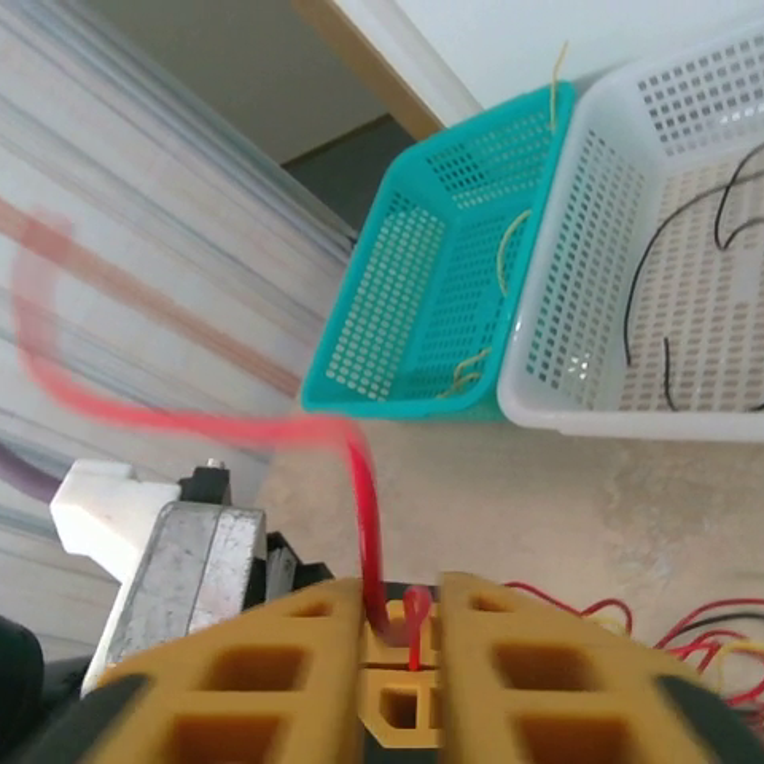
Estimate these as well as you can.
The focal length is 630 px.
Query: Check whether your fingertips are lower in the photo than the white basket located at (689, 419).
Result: Yes.
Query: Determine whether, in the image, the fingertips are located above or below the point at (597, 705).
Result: In the image, the fingertips are above the point at (597, 705).
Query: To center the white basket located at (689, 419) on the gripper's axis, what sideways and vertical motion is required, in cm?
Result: In the end effector's frame, pointing the fingers straight at the white basket located at (689, 419) calls for a shift of 16.6 centimeters to the right and 11.3 centimeters down.
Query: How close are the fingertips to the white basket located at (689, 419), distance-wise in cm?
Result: The fingertips are 31.8 centimeters from the white basket located at (689, 419).
